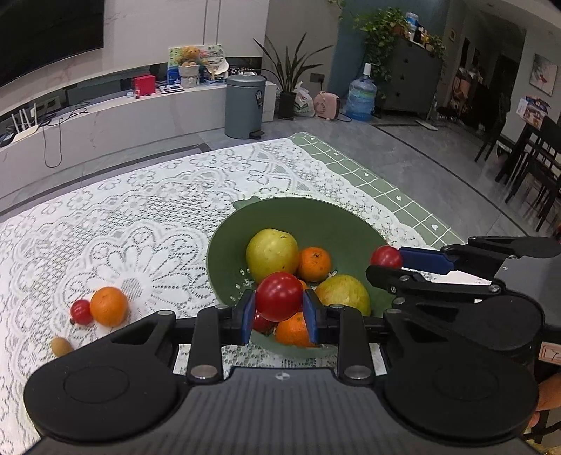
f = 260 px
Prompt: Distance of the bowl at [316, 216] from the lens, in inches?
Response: approximately 13.1 inches

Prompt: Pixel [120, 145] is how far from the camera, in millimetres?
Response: approximately 1364 millimetres

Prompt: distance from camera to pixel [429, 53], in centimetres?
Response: approximately 221.7 centimetres

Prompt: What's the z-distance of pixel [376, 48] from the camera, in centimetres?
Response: approximately 200.8 centimetres

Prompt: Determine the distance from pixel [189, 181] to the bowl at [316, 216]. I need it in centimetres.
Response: approximately 27.3 centimetres

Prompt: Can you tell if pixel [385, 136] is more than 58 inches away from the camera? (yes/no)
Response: yes

